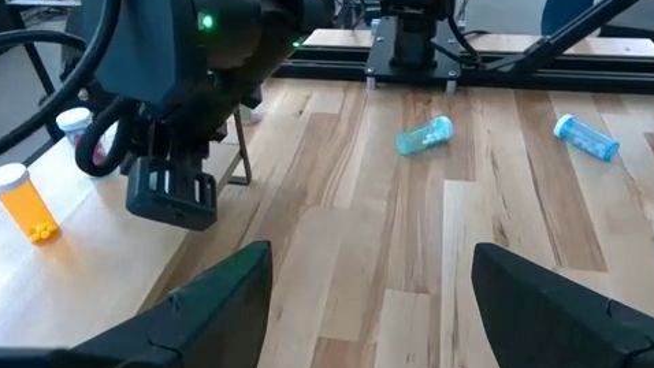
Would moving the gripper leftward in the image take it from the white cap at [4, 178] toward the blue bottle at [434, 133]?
No.
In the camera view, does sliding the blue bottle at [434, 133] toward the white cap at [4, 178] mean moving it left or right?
Left.
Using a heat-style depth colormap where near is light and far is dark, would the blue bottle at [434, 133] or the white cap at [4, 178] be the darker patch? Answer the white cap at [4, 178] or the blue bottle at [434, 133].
The blue bottle.
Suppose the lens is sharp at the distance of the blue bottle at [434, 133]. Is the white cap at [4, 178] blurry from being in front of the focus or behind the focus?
In front of the focus.
